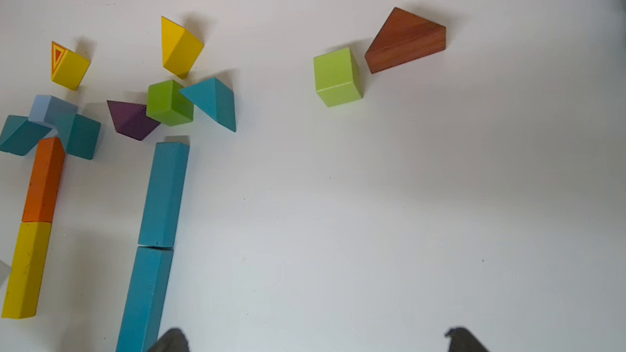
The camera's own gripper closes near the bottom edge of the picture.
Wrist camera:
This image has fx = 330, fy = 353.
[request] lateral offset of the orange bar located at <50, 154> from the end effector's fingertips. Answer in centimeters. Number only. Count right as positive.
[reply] -29.6
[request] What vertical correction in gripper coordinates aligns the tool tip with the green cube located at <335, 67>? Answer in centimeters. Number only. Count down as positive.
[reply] -3.2
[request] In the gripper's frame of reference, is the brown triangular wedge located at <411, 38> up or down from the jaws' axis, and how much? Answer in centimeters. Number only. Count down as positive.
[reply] -5.3
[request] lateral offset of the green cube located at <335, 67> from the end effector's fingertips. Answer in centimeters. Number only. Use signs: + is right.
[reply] 1.7
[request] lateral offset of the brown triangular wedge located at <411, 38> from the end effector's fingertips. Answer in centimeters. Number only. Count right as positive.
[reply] 7.1
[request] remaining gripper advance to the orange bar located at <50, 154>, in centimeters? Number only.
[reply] 27.4
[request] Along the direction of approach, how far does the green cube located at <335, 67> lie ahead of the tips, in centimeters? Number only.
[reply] 19.9
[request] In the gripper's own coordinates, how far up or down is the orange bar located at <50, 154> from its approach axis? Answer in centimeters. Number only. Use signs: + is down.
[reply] 7.5
